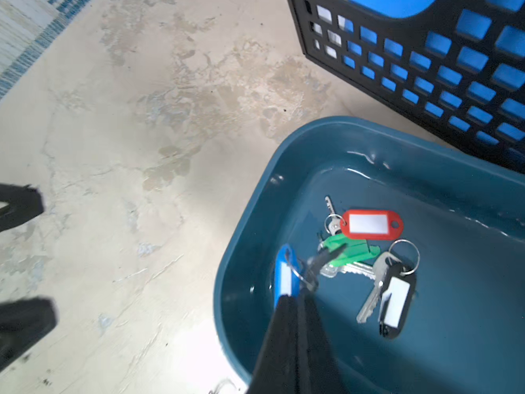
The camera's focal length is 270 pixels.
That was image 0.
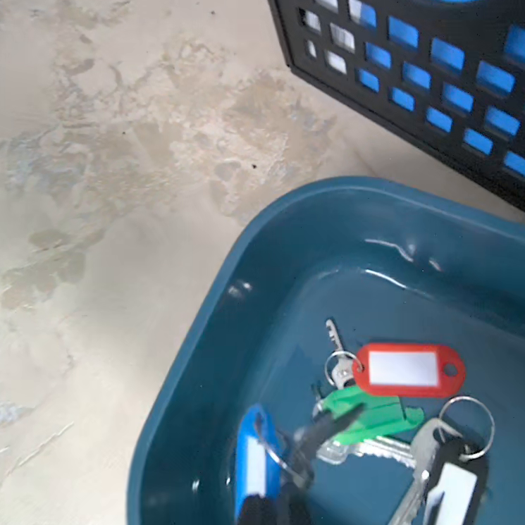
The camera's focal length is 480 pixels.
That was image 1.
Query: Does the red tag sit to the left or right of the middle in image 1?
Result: right
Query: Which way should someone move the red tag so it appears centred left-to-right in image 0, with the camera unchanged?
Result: left
